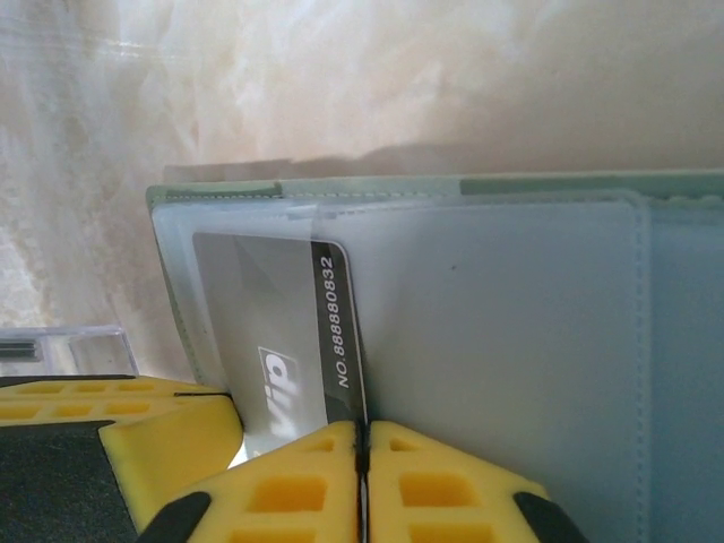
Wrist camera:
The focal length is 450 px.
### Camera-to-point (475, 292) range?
2.8 inches.

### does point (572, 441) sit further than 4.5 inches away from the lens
No.

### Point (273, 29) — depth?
3.6 inches.

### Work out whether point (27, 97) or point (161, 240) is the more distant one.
Point (27, 97).

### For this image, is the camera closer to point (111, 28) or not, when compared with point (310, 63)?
No.

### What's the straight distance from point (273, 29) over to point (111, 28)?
3.0 inches.

